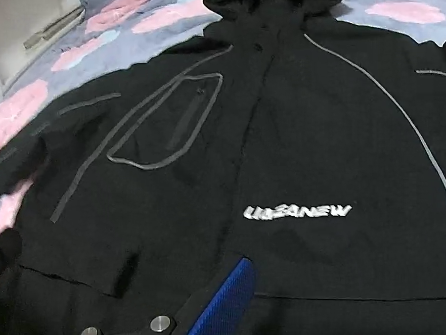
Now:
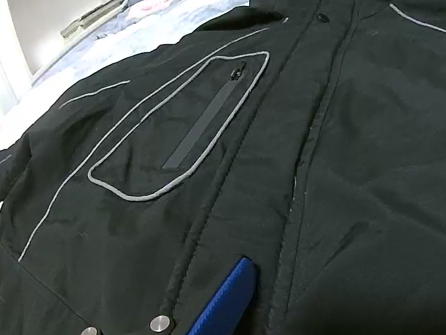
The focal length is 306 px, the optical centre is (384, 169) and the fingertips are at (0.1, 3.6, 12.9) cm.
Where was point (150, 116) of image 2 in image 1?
[145, 119]
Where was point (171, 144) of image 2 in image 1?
[165, 134]
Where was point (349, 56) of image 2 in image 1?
[274, 78]
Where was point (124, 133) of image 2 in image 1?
[127, 130]
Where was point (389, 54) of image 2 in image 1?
[301, 76]
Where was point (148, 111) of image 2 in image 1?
[141, 115]
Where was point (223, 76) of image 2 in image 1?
[192, 92]
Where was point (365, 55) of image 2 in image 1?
[285, 77]
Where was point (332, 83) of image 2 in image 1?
[263, 97]
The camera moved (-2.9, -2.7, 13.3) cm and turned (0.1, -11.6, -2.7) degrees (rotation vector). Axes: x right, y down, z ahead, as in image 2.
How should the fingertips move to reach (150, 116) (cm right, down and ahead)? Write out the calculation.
Match in image 1: (145, 119)
Lens distortion: too large to triangulate
Estimated depth ≈ 19.1 cm
Right of the camera ≈ -19.0 cm
Down from the camera ≈ -4.3 cm
Offset = (right, down, depth) - fingertips = (-19.0, -4.3, 19.1) - (0.1, 3.6, 12.9) = (-19.1, -7.9, 6.2) cm
Between the fingers? no
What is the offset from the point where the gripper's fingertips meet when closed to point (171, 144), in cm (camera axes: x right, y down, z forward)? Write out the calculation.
Match in image 1: (165, 134)
Lens distortion: too large to triangulate
Estimated depth ≈ 16.7 cm
Right of the camera ≈ -14.2 cm
Down from the camera ≈ -1.7 cm
Offset = (right, down, depth) - fingertips = (-14.2, -1.7, 16.7) - (0.1, 3.6, 12.9) = (-14.3, -5.3, 3.8) cm
Between the fingers? no
